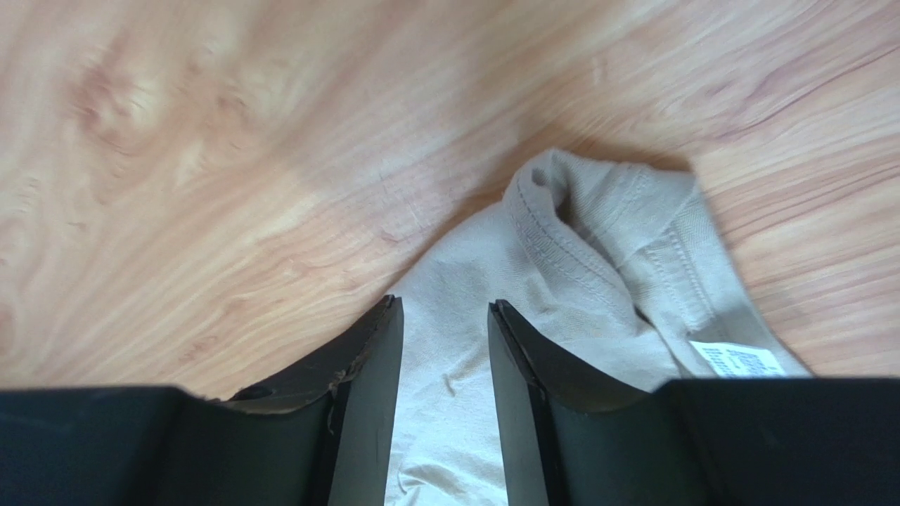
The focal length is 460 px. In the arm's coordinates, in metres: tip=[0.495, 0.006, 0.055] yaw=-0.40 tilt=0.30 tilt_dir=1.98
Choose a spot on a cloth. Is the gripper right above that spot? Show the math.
Cloth: at (595, 248)
Going straight down, the gripper lands at: (463, 238)
Offset right in the image: about 0.049 m
Offset up in the image: about 0.003 m
Image right, in the arm's axes = (cos(yaw), sin(yaw)) = (cos(-0.40), sin(-0.40)) = (0.921, -0.389)
Image up, in the arm's axes = (-sin(yaw), cos(yaw)) = (0.389, 0.921)
Move = offset right * image right + offset up * image up = 0.049 * (0.921, -0.389) + 0.003 * (0.389, 0.921) = (0.046, -0.016) m
Goal = tip + move = (0.495, 0.006) + (0.046, -0.016) = (0.541, -0.010) m
Distance to move = sqrt(0.046^2 + (-0.016)^2) = 0.049 m
Lined up (within 0.02 m)? 0.049 >= 0.02, so no
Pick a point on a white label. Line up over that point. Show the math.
White label: at (735, 360)
Going straight down, the gripper lands at: (463, 238)
Offset right in the image: about 0.112 m
Offset up in the image: about -0.043 m
Image right, in the arm's axes = (cos(yaw), sin(yaw)) = (cos(-0.40), sin(-0.40)) = (0.921, -0.389)
Image up, in the arm's axes = (-sin(yaw), cos(yaw)) = (0.389, 0.921)
Move = offset right * image right + offset up * image up = 0.112 * (0.921, -0.389) + (-0.043) * (0.389, 0.921) = (0.086, -0.083) m
Goal = tip + move = (0.495, 0.006) + (0.086, -0.083) = (0.581, -0.077) m
Distance to move = sqrt(0.086^2 + (-0.083)^2) = 0.120 m
Lined up to begin with (within 0.02 m)? 0.120 >= 0.02, so no
